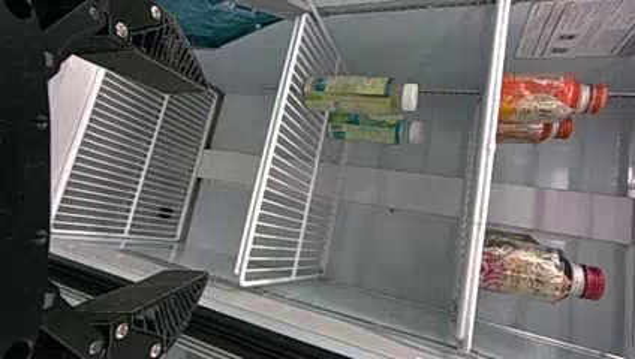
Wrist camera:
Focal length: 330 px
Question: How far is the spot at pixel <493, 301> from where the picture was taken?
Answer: 638 millimetres

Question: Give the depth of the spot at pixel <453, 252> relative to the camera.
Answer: 684 millimetres

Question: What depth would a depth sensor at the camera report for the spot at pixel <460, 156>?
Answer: 721 millimetres

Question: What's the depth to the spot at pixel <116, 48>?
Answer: 117 millimetres

